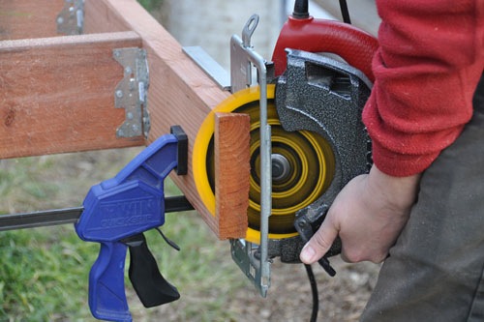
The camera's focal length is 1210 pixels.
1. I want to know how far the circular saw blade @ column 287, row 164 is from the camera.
1.37 metres
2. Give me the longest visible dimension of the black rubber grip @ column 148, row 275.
0.09 metres
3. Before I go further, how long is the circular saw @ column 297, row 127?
0.31 metres
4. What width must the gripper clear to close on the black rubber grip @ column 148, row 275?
0.04 metres
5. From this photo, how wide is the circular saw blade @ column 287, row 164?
0.15 metres
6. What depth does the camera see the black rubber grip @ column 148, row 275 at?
1.47 metres
